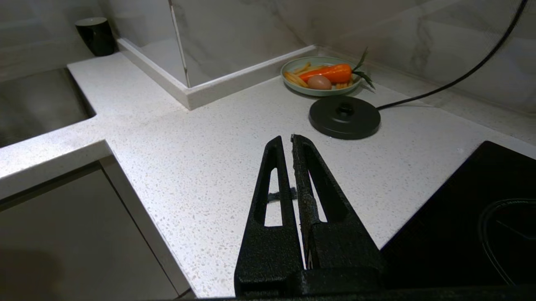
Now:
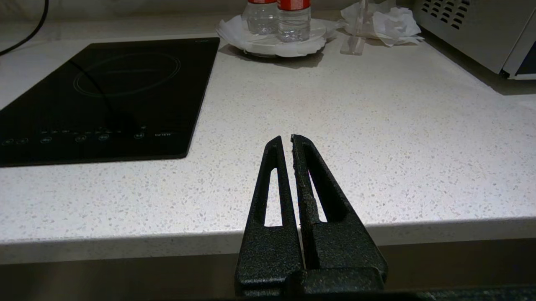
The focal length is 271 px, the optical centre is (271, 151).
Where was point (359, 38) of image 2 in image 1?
out of view
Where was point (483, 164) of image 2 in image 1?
out of view
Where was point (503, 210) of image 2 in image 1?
out of view
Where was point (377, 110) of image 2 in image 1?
out of view
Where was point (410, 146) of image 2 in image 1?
out of view
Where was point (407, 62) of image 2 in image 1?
out of view
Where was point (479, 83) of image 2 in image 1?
out of view
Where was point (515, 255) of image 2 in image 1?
out of view
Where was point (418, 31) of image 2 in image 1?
out of view
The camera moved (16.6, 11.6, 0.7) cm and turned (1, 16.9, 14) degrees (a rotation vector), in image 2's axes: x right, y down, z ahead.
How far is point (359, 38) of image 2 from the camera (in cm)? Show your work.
In image 1: out of view, so can't triangulate
Depth ≈ 58.7 cm
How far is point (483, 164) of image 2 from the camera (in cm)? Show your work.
In image 1: out of view, so can't triangulate
Depth ≈ 30.5 cm
